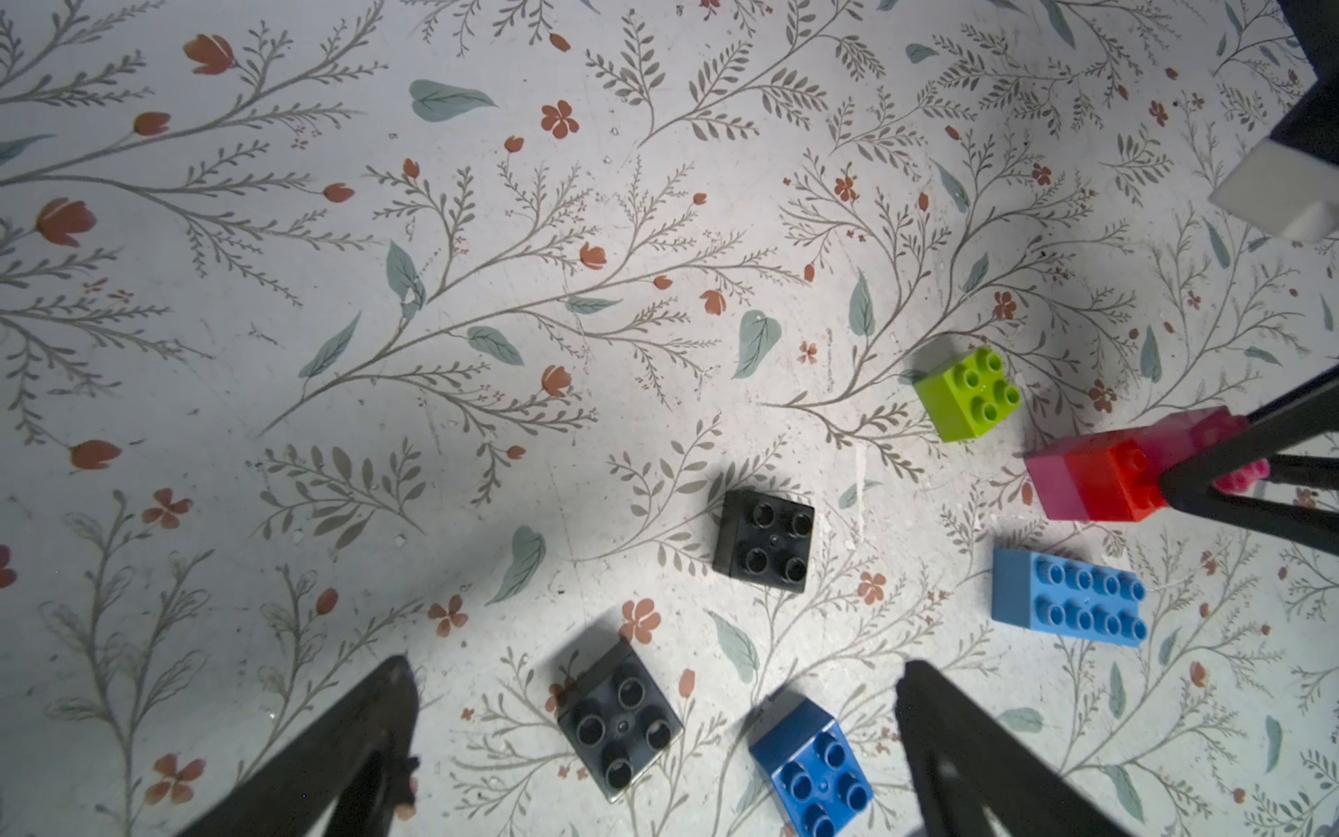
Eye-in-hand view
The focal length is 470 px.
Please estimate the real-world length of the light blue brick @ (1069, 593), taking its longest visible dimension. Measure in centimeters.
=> 6.9 cm.
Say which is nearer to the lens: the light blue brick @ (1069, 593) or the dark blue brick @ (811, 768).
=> The dark blue brick.
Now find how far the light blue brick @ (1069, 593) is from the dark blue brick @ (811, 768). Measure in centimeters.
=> 14.3 cm.
